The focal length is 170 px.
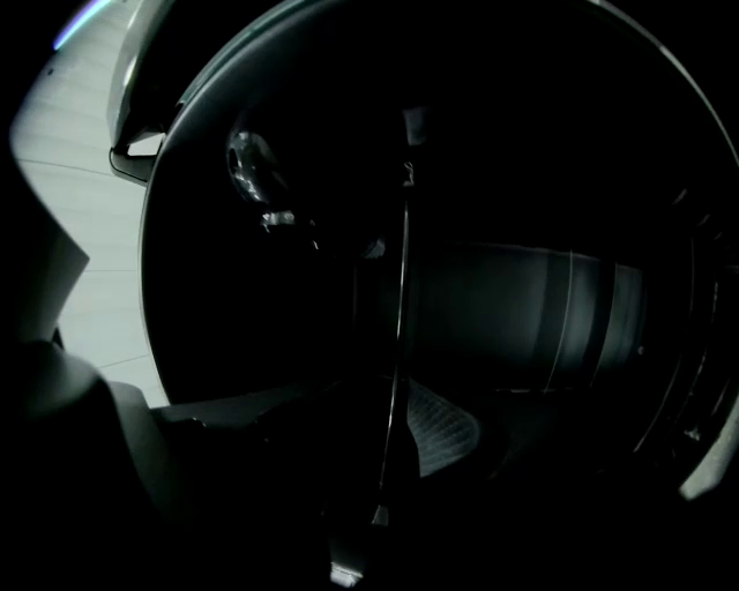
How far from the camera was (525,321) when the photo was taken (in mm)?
246

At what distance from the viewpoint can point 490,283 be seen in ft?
0.862

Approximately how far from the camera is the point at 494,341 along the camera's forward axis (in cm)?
26.6

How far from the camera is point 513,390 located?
25.8 cm

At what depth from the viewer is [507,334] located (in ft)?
0.847

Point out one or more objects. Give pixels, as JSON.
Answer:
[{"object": "shelf", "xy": [403, 290]}]

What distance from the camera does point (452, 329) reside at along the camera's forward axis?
0.943 ft

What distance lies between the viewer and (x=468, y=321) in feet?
0.912

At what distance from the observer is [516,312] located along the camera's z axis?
0.825 feet
